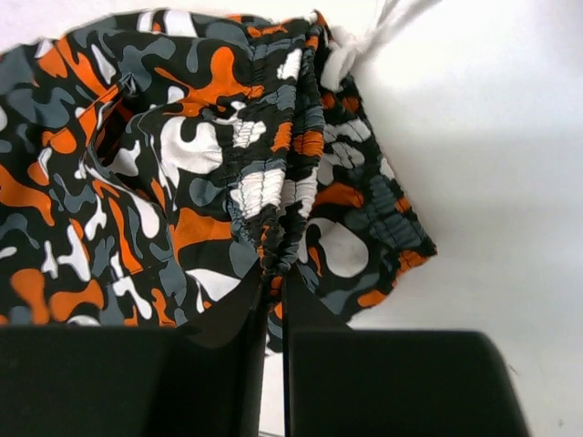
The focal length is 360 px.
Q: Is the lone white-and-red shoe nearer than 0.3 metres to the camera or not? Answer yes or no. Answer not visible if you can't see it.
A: not visible
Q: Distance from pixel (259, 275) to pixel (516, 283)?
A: 0.197 metres
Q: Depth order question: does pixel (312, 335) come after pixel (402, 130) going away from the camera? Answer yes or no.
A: no
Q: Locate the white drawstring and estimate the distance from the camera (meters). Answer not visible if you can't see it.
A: (364, 41), 0.202 metres
